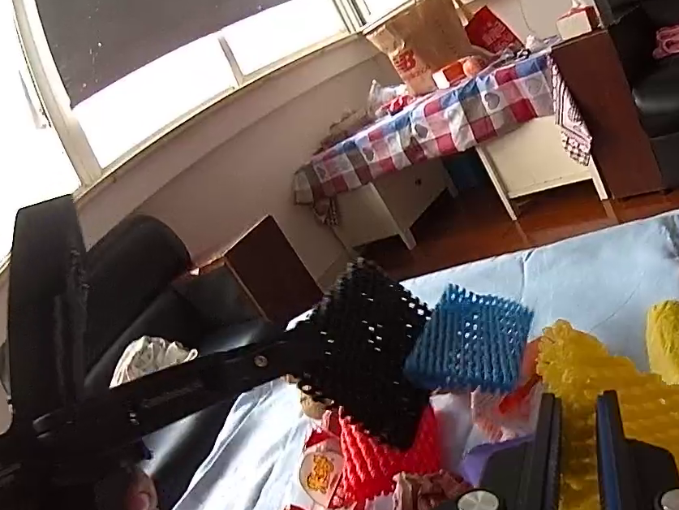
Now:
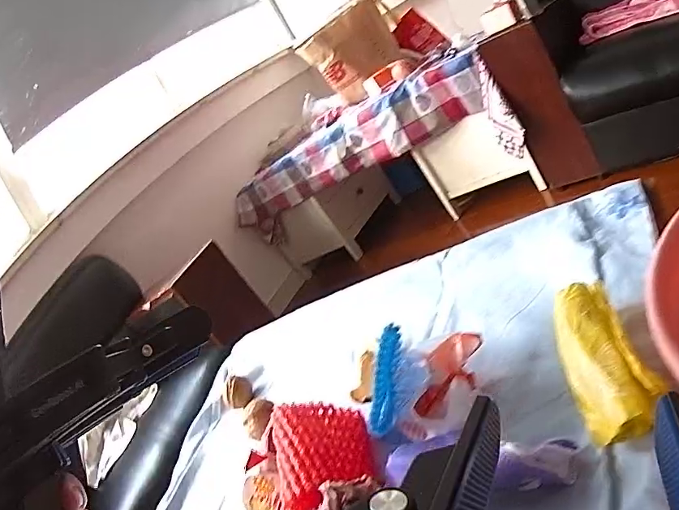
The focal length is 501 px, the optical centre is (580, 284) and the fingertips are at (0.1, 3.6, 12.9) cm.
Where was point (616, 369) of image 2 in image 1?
out of view
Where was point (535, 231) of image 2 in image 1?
[623, 243]
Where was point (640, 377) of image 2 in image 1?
out of view
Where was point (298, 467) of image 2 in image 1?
[365, 452]
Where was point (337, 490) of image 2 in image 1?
[414, 482]
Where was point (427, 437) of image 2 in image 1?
[504, 436]
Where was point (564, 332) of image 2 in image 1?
[656, 349]
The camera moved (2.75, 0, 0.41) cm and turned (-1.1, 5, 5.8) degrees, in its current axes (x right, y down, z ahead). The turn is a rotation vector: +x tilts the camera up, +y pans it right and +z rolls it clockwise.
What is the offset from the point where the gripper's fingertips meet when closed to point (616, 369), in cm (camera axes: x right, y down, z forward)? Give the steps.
Same point in image 1: out of view, so can't triangulate
Estimated depth ≈ 21.6 cm
Right of the camera = (x − centre x) × depth ÷ focal length = (616 − 580) × 21.6 ÷ 501 = 1.6 cm
Down from the camera = (y − centre y) × depth ÷ focal length = (369 − 284) × 21.6 ÷ 501 = 3.7 cm
Offset = (right, down, depth) − fingertips = (1.6, 3.7, 21.6) − (0.1, 3.6, 12.9) = (1.5, 0.1, 8.7) cm
Between the fingers? no
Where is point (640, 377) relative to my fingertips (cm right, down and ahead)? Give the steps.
Same point in image 1: out of view, so can't triangulate
Estimated depth ≈ 20.7 cm
Right of the camera = (x − centre x) × depth ÷ focal length = (640 − 580) × 20.7 ÷ 501 = 2.5 cm
Down from the camera = (y − centre y) × depth ÷ focal length = (377 − 284) × 20.7 ÷ 501 = 3.8 cm
Offset = (right, down, depth) − fingertips = (2.5, 3.8, 20.7) − (0.1, 3.6, 12.9) = (2.4, 0.2, 7.8) cm
Between the fingers? no
